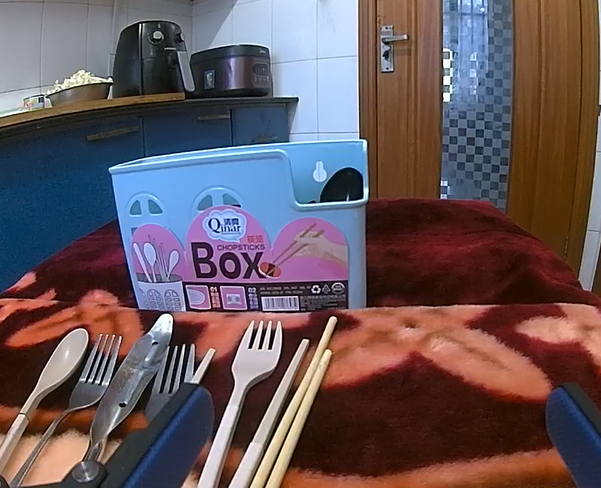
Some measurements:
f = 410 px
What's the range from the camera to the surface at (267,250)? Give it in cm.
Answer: 27.1 cm
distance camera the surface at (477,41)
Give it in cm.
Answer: 119.8 cm
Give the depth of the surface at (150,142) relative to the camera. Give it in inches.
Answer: 37.1 in
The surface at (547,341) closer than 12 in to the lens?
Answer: Yep
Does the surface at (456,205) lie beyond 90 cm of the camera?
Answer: Nope
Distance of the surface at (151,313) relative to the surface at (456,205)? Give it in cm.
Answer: 39.4 cm
